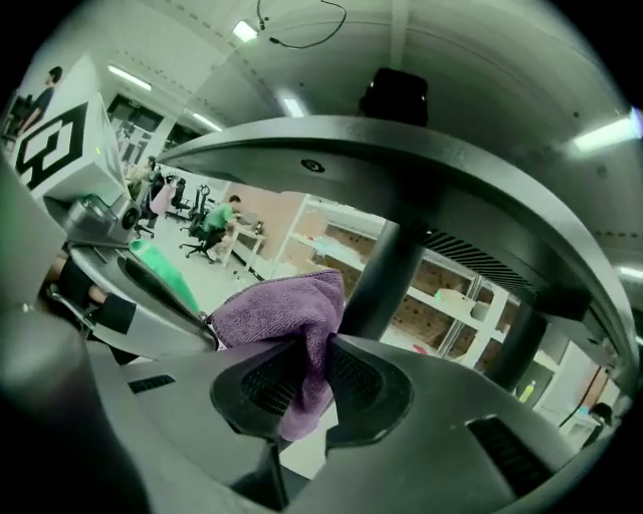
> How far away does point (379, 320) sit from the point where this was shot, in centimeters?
13.8 centimeters
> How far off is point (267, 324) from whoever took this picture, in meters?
0.093 meters
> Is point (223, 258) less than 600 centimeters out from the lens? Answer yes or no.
Yes
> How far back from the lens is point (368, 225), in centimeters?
146.2 centimeters
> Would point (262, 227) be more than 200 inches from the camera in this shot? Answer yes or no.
No
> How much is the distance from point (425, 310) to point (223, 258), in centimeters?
301.5 centimeters
